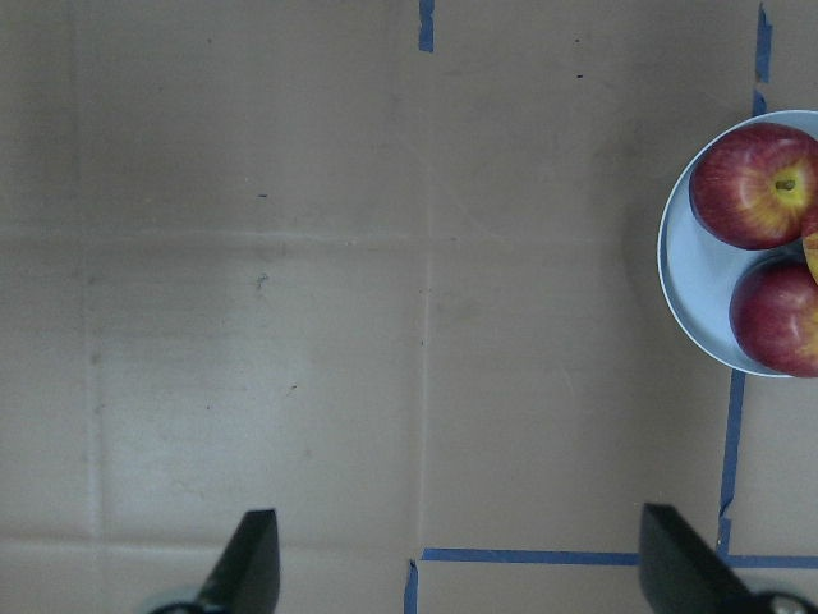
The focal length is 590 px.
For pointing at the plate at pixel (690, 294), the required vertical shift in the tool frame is up.
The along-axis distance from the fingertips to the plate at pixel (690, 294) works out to 0.264 m.
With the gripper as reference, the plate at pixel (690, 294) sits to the right.
